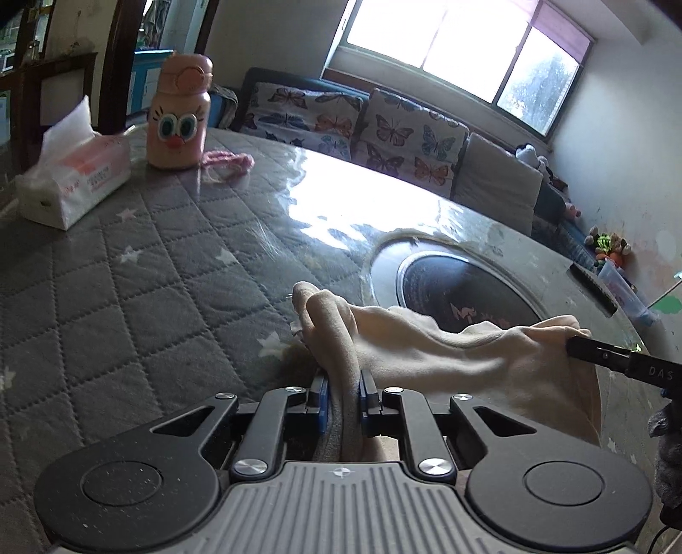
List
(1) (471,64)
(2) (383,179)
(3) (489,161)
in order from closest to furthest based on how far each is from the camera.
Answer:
(2) (383,179) → (3) (489,161) → (1) (471,64)

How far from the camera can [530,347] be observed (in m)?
0.182

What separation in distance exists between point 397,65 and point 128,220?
253.7cm

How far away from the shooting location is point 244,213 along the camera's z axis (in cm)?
31.9

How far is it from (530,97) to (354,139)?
1.974 meters

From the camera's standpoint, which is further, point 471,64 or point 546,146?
point 546,146

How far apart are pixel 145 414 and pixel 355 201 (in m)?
0.371

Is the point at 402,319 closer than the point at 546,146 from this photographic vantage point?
Yes

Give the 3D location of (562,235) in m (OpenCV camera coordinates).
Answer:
(1.544, -0.449, 1.822)

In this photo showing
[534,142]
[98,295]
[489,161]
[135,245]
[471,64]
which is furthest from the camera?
[534,142]

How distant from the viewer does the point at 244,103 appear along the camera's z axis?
1449 mm

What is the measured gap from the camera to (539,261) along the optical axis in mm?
556

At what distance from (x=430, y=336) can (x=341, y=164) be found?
17.04 inches

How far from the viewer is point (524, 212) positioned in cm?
176.0

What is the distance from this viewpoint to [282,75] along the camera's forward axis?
57.65 inches

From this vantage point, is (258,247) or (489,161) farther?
(489,161)

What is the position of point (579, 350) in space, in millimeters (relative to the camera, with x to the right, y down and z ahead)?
(160, 35, 169)

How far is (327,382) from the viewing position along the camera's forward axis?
0.129 meters

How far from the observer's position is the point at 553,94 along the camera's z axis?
201.5 cm

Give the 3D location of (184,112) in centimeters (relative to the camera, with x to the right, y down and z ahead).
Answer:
(-19.0, -22.4, 29.5)

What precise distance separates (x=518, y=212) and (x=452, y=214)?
1575 millimetres

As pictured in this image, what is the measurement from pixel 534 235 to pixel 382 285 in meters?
2.099

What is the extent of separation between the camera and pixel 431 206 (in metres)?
0.523
